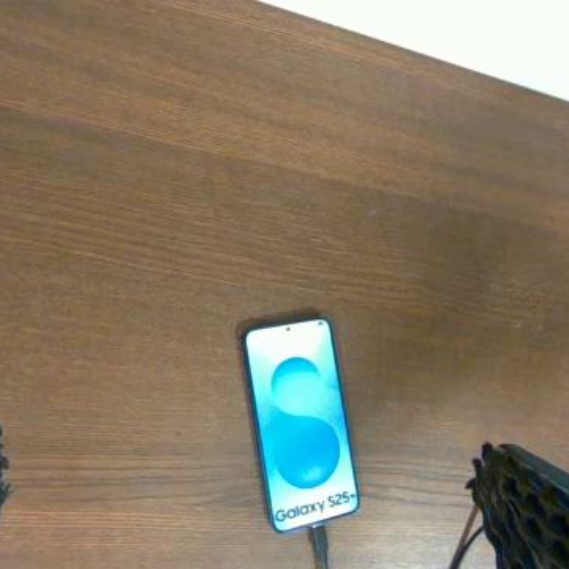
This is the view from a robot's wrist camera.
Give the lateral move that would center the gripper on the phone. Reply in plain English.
Around 1.7 in right.
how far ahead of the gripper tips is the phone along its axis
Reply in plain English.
About 9.4 in, forward only.
